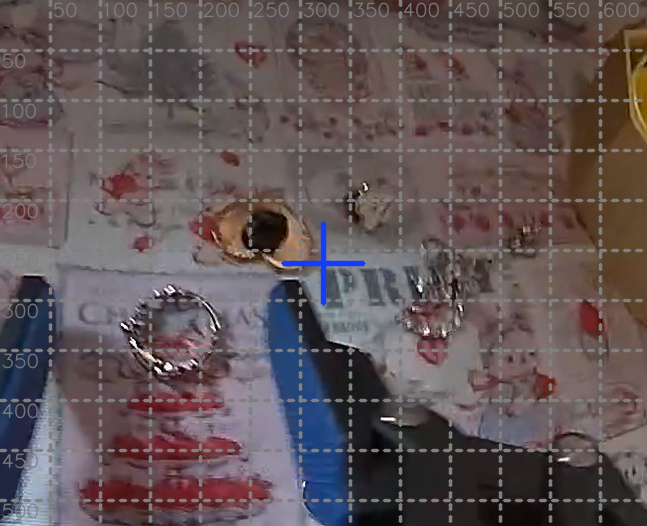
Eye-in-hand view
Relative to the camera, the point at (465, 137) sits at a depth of 19.4 centimetres.
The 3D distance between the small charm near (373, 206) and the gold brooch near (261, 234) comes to 3.6 centimetres.
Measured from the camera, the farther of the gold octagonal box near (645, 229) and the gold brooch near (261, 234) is the gold octagonal box.
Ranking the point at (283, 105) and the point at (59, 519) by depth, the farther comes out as the point at (283, 105).
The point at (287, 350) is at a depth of 11.0 centimetres.
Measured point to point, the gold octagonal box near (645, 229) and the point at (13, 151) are 18.6 centimetres apart.
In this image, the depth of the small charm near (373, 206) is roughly 17.0 centimetres.
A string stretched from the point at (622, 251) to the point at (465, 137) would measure 6.6 centimetres.
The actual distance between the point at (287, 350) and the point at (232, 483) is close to 3.8 centimetres.
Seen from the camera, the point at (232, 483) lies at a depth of 12.6 centimetres.
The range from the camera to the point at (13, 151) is 13.7 centimetres.
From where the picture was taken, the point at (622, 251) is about 18.5 centimetres away.
